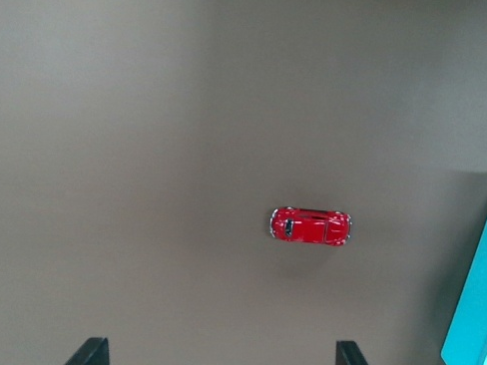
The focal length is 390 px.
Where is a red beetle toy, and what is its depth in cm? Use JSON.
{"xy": [309, 225], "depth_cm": 51.7}
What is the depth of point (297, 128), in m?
0.521
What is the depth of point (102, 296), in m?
0.561
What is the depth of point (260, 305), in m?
0.572
